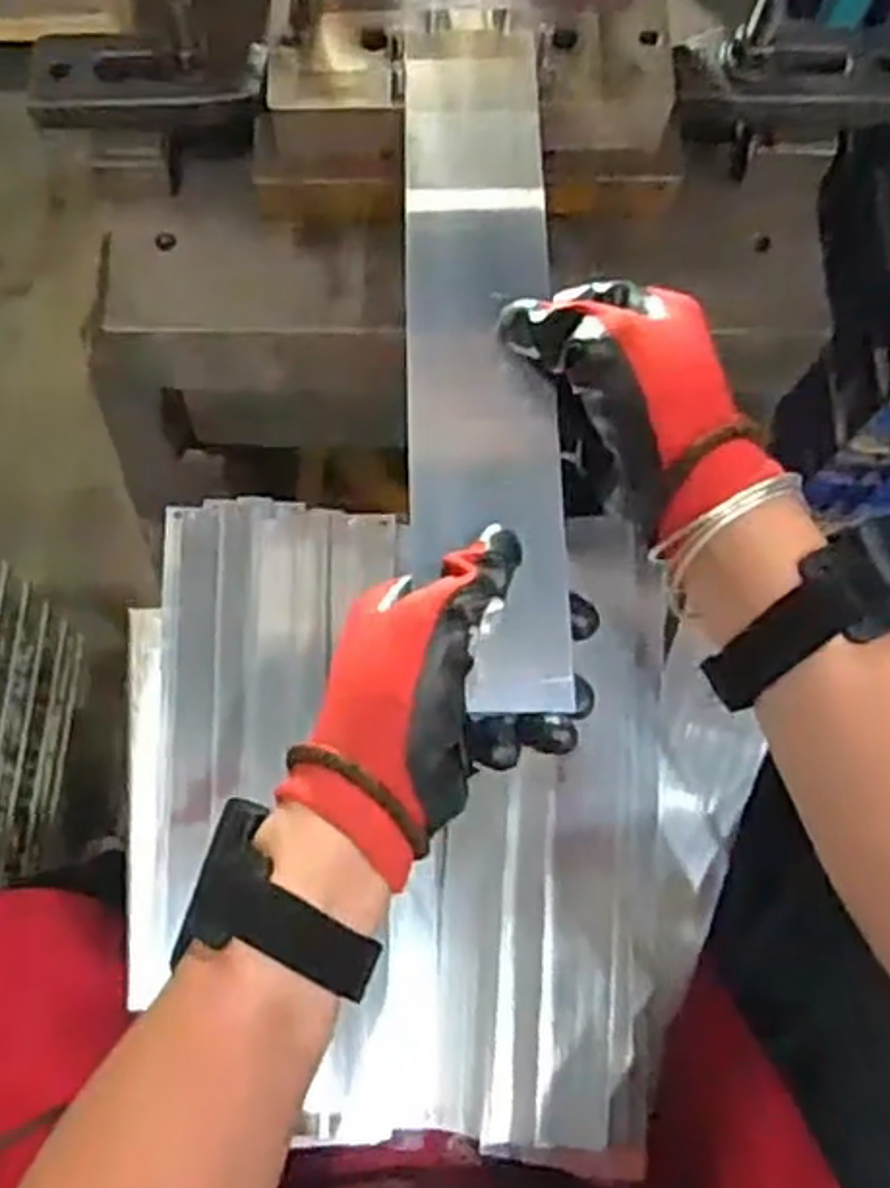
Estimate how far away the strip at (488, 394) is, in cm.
47.3
